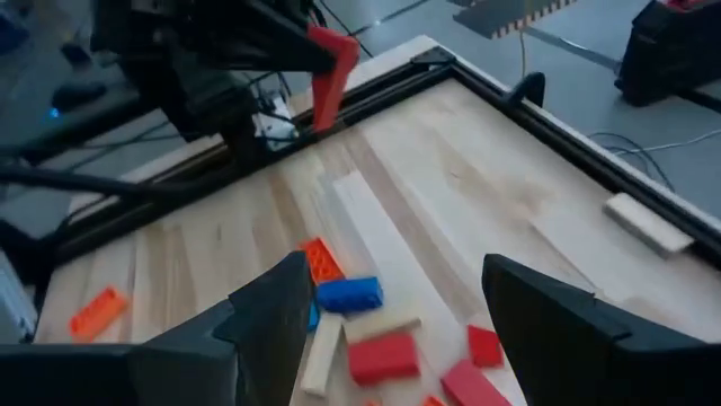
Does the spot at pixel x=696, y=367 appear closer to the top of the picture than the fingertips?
no
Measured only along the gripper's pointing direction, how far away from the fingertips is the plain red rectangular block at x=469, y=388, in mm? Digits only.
129
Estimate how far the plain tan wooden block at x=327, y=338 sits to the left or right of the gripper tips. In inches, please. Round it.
2 left
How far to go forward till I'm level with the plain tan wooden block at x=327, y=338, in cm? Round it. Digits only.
20
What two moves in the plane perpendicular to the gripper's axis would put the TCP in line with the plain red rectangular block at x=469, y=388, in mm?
72 right, 186 down
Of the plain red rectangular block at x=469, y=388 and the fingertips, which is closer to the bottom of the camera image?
the plain red rectangular block at x=469, y=388
